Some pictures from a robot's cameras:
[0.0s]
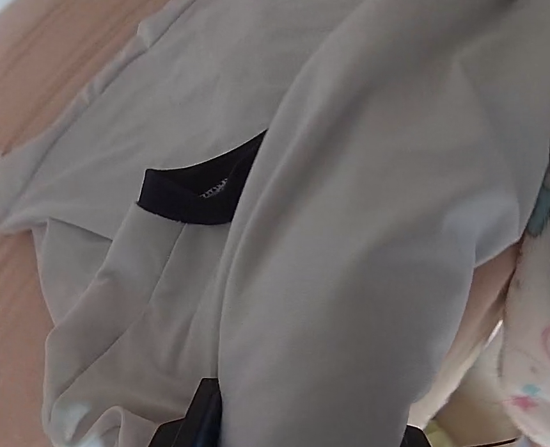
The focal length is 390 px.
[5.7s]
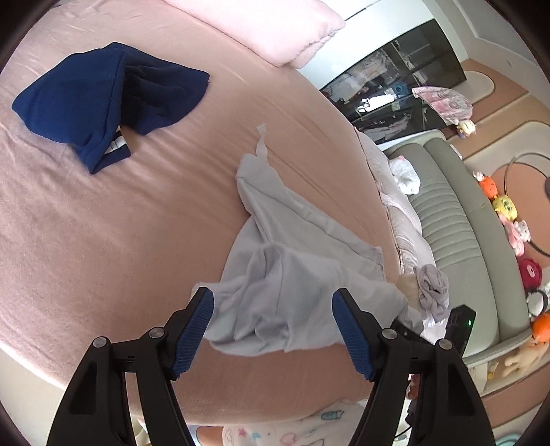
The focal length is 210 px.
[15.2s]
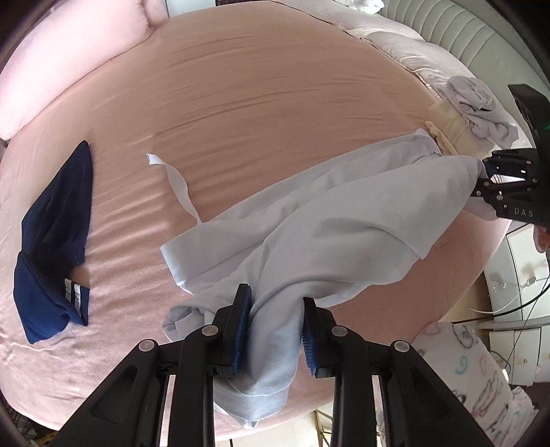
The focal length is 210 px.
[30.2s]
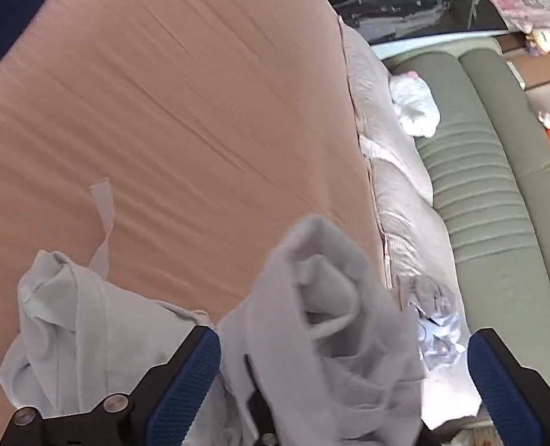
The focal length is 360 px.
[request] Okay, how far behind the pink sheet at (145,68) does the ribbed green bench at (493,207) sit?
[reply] Approx. 64.9 cm.
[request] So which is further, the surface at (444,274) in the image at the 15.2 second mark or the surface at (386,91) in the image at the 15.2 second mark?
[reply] The surface at (386,91) in the image at the 15.2 second mark.
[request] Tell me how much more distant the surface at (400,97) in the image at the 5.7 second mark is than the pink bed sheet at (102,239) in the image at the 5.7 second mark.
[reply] Approx. 136.6 cm.
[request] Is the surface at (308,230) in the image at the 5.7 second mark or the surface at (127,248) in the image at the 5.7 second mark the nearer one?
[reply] The surface at (127,248) in the image at the 5.7 second mark.
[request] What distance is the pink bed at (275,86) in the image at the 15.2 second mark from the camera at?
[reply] Approx. 28.7 cm.
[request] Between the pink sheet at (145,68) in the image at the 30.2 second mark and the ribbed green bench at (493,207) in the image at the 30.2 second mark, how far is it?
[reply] Approx. 105.2 cm.
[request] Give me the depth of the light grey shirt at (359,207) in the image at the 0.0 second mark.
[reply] Approx. 9.7 cm.
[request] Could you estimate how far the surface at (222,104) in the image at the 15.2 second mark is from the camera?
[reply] Approx. 26.9 cm.
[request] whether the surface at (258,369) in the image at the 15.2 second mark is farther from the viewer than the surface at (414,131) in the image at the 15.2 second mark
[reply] No.
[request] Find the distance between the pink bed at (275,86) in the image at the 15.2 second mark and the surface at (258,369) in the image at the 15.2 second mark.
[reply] Approx. 36.6 cm.
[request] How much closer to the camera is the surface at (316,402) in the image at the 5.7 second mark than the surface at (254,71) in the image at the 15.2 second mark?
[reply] 11.8 cm.
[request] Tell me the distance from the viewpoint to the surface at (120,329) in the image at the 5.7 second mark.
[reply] Approx. 10.5 cm.
